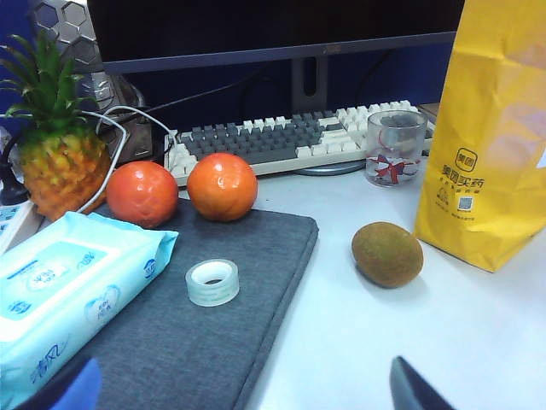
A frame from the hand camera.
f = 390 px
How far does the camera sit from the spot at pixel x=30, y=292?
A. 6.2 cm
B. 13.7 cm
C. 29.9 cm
C. 29.9 cm
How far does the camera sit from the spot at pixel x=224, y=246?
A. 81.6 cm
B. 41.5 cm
B. 41.5 cm
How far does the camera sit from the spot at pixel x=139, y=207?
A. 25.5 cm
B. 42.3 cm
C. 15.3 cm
B. 42.3 cm
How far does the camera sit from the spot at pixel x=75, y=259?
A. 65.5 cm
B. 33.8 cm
B. 33.8 cm
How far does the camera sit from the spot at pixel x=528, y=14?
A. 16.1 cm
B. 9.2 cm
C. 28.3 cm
C. 28.3 cm
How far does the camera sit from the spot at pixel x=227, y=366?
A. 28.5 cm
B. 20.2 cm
A. 28.5 cm
